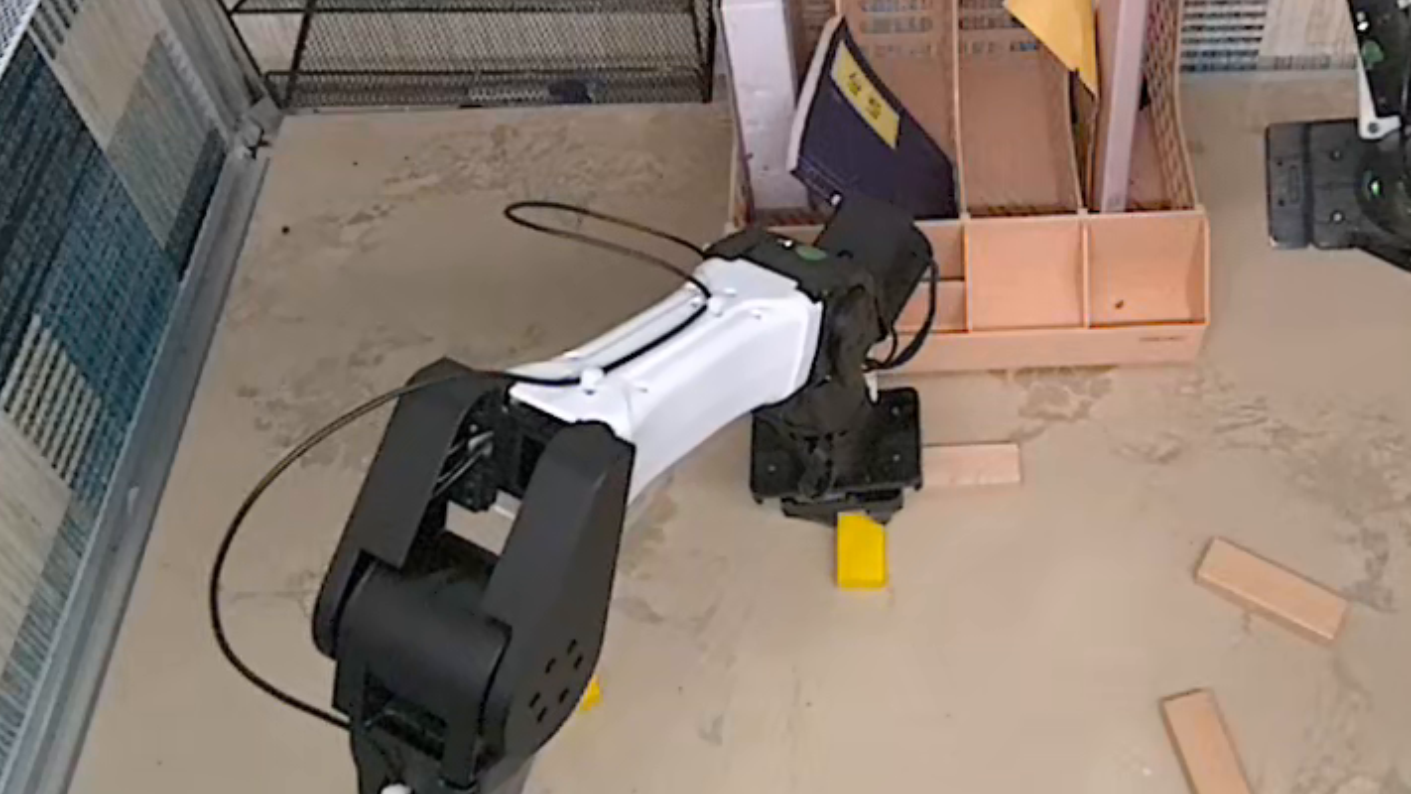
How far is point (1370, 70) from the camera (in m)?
0.678
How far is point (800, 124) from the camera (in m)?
0.998
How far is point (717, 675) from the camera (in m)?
0.922
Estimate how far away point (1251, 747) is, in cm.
88.7
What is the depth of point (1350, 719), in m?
0.903
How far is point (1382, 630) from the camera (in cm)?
93.4
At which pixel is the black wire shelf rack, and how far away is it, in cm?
(636, 10), 102.9 cm
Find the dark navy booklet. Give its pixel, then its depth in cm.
(848, 114), 105.0 cm
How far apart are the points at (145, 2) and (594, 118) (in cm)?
34.0
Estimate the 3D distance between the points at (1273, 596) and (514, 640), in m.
0.542
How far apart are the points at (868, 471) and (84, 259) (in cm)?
58.1
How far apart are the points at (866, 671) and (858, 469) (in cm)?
15.0
